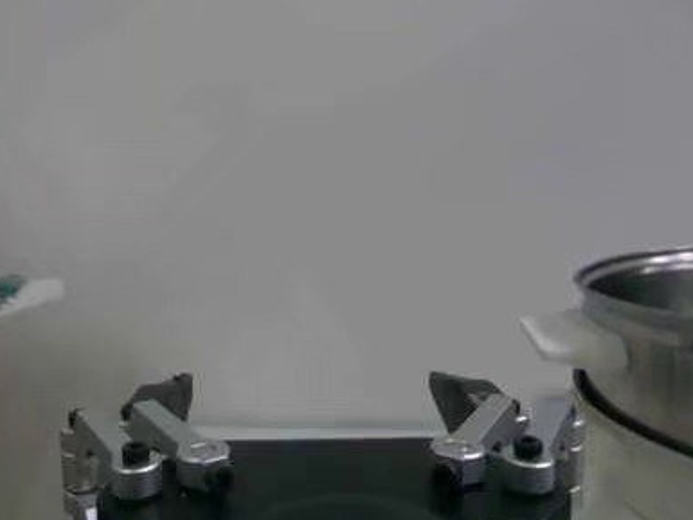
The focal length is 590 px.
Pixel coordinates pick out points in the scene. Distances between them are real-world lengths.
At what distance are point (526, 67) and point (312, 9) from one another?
0.792ft

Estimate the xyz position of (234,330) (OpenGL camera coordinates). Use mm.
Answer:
(-141, -88, -734)

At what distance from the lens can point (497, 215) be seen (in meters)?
0.68

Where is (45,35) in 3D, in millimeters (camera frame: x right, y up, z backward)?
(-374, 280, -690)

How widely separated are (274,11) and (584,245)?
0.43 meters

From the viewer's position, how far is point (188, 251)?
72.2cm

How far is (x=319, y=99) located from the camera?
0.67 m

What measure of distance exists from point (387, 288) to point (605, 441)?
0.36 meters

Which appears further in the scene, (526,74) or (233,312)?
(233,312)

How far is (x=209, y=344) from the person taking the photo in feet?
2.43

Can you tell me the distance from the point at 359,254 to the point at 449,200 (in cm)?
11.9

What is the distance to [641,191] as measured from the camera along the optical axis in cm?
65.5

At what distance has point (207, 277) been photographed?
0.73 metres

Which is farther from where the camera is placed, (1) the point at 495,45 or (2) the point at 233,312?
(2) the point at 233,312

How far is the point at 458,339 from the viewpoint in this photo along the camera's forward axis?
0.70m

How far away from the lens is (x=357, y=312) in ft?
2.34

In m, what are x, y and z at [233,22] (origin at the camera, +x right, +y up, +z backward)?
(-0.132, 0.275, -0.668)

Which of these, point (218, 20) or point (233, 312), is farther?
point (233, 312)

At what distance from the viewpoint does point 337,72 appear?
666 mm

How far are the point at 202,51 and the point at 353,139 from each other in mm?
207

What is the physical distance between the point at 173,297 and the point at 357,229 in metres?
0.25
